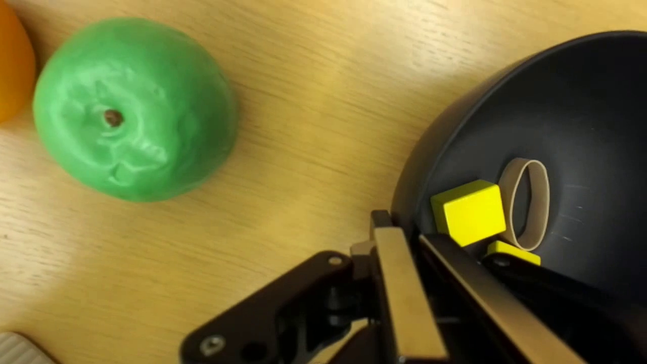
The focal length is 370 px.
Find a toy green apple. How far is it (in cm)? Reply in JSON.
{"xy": [135, 112], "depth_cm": 13.7}
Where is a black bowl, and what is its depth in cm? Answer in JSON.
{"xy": [556, 112], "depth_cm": 18.7}
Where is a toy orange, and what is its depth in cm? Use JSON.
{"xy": [16, 51], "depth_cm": 17.1}
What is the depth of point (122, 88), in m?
0.134
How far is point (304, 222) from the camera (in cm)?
22.7
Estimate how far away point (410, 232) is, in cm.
13.8
